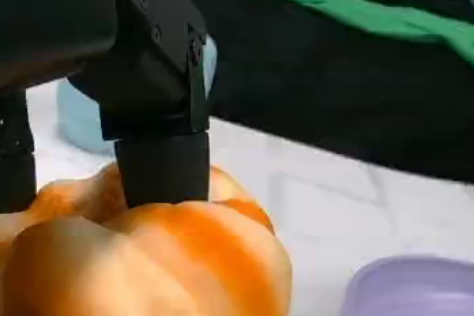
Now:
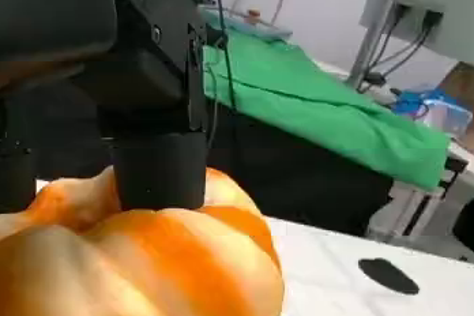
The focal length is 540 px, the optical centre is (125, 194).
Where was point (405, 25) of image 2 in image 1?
out of view
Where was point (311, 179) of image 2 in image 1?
out of view
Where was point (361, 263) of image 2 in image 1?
out of view
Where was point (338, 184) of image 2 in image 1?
out of view
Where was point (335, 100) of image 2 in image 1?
out of view
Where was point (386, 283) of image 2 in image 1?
out of view
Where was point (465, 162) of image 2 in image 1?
out of view
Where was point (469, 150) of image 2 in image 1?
out of view
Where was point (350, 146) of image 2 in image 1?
out of view
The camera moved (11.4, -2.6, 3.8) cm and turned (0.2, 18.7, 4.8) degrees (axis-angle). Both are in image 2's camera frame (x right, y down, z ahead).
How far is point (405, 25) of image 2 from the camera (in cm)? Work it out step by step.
Match in image 1: out of view, so can't triangulate
Estimated depth: about 122.9 cm
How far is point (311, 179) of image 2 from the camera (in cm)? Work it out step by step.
Match in image 1: out of view, so can't triangulate
Estimated depth: about 73.7 cm
